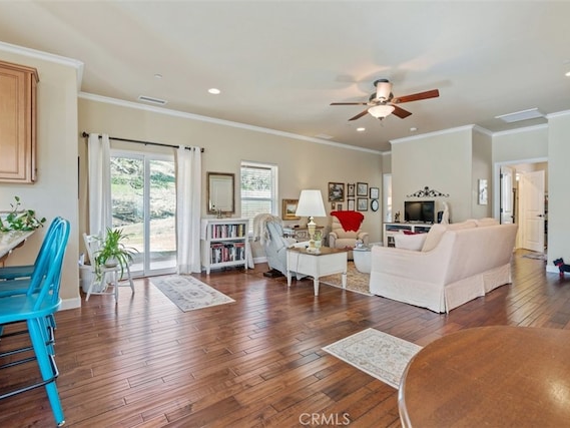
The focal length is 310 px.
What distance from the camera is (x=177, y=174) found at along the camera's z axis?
5.26 m

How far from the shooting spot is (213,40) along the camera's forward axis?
302 centimetres

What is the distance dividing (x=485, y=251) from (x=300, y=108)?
11.2ft

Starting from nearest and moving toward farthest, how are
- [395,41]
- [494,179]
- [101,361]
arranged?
1. [101,361]
2. [395,41]
3. [494,179]

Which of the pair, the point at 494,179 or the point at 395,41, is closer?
the point at 395,41

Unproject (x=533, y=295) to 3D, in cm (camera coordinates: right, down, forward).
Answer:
(327, 107, 407)

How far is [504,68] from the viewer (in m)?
3.64

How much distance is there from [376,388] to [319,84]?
3.56 meters

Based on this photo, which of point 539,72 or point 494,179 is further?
point 494,179

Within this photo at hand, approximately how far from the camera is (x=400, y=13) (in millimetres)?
2598

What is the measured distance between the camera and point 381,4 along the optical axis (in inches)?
97.9

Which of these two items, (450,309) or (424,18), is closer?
(424,18)

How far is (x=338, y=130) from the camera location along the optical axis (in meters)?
6.59

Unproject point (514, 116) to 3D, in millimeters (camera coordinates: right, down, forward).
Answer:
(4118, -1746, 5535)

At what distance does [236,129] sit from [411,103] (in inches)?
125

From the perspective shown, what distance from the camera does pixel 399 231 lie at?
22.8 feet

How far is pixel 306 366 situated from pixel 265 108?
410 centimetres

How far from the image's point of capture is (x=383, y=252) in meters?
3.87

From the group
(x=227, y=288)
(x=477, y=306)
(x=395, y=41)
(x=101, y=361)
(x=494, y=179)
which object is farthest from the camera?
(x=494, y=179)

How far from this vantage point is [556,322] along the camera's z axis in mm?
3127

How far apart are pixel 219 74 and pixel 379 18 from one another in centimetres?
199

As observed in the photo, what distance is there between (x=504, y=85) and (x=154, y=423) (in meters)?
5.28

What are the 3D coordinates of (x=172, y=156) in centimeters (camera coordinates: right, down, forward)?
(-194, -99, 528)
